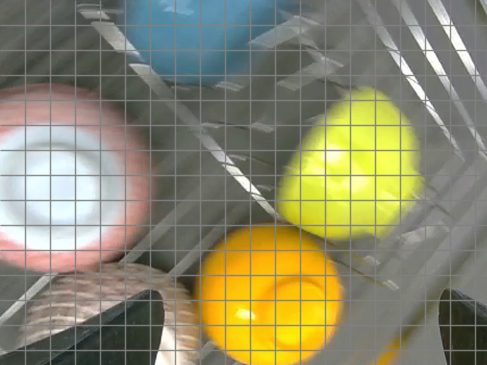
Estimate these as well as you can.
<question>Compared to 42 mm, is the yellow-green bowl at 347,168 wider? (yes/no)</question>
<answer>Yes.</answer>
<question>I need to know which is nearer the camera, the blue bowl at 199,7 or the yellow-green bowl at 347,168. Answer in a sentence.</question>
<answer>The blue bowl is closer to the camera.</answer>
